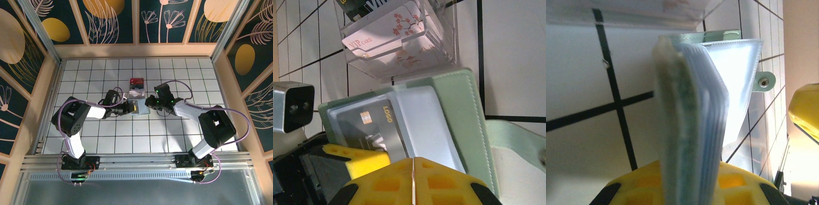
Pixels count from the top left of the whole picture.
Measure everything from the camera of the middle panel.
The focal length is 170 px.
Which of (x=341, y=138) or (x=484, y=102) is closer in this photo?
(x=484, y=102)

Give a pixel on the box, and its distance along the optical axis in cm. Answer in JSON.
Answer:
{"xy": [443, 47], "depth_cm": 14.1}

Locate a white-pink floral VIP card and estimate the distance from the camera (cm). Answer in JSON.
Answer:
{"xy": [388, 34], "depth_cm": 14.0}

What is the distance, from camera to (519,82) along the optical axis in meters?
0.12

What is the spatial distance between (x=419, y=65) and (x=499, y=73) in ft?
0.23

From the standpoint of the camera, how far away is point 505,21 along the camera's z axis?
121 millimetres

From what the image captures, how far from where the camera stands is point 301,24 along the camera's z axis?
381 mm

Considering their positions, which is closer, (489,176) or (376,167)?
(489,176)

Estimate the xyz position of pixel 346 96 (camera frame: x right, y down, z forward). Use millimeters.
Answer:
(-100, -13, 266)

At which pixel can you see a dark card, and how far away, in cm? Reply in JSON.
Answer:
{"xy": [371, 128], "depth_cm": 15.6}

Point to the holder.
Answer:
(460,111)

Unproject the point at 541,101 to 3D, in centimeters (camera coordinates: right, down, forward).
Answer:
(8.7, -0.2, 11.0)

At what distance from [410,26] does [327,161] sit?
12.9cm

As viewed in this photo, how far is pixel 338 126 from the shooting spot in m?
0.16

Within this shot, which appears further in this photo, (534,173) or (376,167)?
(376,167)

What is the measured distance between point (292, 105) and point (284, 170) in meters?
0.05

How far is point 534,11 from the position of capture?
0.363ft

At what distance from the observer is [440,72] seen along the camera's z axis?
0.515ft

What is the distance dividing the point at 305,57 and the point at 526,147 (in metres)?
0.43

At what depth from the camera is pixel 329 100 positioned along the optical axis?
0.994 feet

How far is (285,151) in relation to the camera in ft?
0.53
